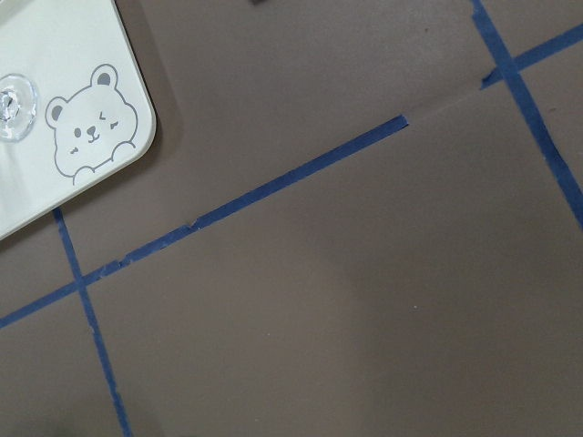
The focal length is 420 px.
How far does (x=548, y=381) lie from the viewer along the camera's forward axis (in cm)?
26.8

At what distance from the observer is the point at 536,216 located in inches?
10.75

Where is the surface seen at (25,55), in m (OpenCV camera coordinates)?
(-0.272, -0.164, 0.426)

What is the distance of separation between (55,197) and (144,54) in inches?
6.37

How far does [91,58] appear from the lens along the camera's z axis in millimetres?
396

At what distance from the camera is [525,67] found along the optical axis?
278mm

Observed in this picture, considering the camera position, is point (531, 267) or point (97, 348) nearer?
point (531, 267)

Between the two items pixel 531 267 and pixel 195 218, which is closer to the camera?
pixel 531 267

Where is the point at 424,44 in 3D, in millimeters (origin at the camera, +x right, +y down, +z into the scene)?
(93, -123, 299)

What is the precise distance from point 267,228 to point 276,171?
0.045m

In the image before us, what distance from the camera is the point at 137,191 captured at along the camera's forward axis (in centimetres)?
37.7

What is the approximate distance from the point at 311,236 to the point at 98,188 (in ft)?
0.690

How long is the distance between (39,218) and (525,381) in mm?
438

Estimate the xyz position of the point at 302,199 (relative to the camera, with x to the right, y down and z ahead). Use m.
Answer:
(0.008, -0.013, 0.326)

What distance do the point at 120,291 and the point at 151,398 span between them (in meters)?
0.097

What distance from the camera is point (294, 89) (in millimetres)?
331

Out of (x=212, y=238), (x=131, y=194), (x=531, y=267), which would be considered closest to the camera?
(x=531, y=267)

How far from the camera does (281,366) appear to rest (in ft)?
1.077

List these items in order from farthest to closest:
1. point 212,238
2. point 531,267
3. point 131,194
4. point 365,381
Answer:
point 131,194 > point 212,238 > point 365,381 > point 531,267

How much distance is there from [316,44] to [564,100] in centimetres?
17.6

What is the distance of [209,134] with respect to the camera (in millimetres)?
354

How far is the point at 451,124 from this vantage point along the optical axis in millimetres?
292

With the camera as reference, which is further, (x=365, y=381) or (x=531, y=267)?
(x=365, y=381)
